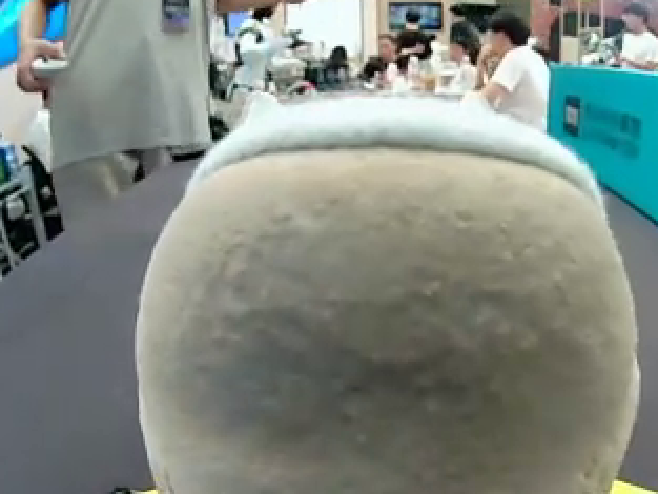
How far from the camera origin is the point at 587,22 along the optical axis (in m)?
4.659

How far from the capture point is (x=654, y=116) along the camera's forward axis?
12.42 inches

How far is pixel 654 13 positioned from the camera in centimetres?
398.9

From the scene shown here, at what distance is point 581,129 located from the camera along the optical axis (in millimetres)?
486

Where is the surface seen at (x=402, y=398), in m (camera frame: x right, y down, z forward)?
(0.008, 0.016, 0.045)

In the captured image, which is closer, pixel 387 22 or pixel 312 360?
pixel 312 360

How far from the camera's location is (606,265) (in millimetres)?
45

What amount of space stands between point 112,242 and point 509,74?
2.190 m

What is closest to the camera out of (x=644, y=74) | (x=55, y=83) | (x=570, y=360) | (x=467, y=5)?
(x=570, y=360)

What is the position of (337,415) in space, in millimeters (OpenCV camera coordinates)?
(1, 18, 46)

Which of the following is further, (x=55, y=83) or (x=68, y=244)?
(x=55, y=83)

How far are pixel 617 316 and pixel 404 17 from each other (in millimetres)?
6857

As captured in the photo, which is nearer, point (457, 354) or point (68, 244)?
point (457, 354)

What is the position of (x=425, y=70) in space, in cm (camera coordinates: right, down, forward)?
(55.8, -111.6, 256.7)

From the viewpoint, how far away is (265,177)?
5.1 cm

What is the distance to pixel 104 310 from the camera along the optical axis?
27.7 centimetres

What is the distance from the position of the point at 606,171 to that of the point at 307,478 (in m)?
0.504

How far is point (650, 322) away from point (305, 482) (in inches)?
9.12

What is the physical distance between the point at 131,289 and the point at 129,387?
0.397ft

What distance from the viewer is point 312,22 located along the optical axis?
5971 mm

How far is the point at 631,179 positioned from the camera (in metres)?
0.368

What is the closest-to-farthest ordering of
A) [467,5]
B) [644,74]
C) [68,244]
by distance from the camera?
[644,74], [68,244], [467,5]

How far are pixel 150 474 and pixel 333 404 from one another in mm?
140
